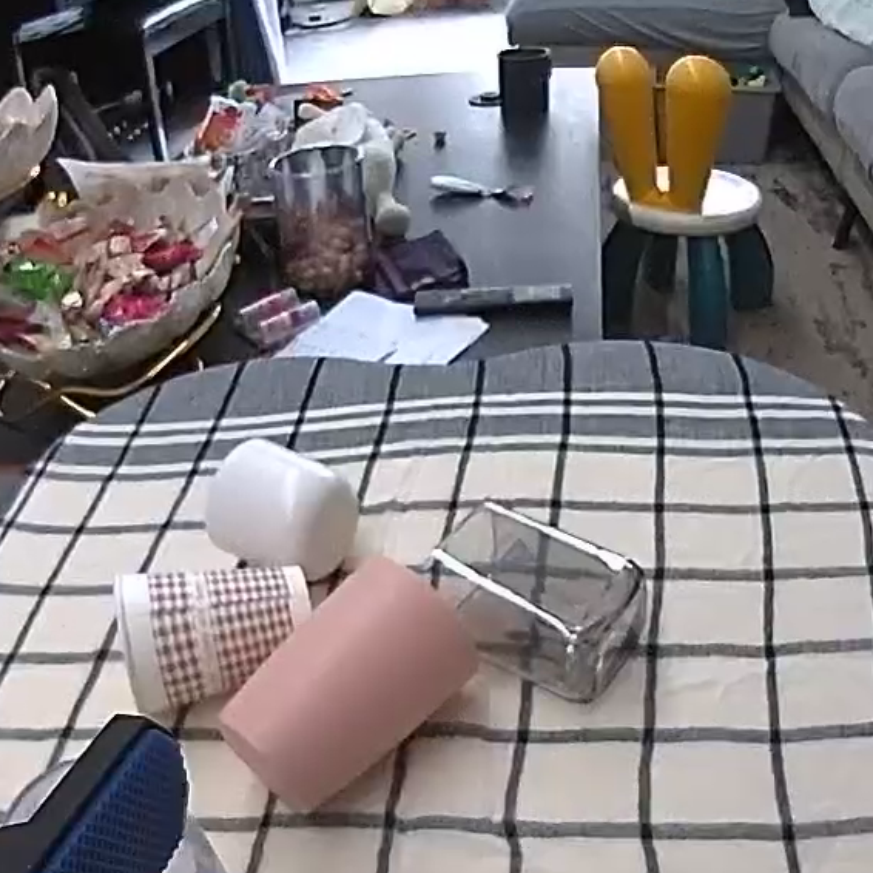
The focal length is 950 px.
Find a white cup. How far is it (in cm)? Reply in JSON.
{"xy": [276, 508], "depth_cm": 48.1}
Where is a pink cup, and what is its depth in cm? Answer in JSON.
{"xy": [380, 654], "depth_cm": 39.5}
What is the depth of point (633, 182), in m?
1.53
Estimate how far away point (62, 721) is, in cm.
42.6
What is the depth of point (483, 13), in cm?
435.5
